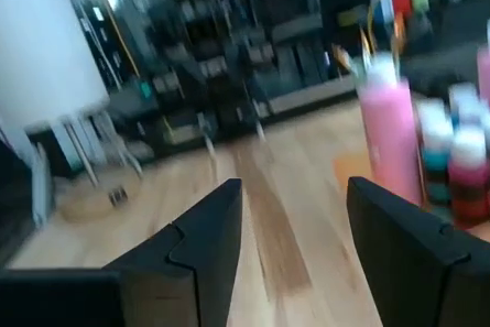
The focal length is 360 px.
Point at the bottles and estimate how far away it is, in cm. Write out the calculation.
Pixel: (390, 140)
Edges: (366, 135), (415, 126)
Size in the image = sqrt((415 - 366)**2 + (135 - 126)**2) = 50 px
Physical size ~ 4.8 cm
Distance = focal length * physical size / size in the image = 360 * 4.8 / 50 = 34.6 cm
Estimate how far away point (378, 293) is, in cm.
8.4
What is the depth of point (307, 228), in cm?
40.5
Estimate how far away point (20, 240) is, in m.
0.58
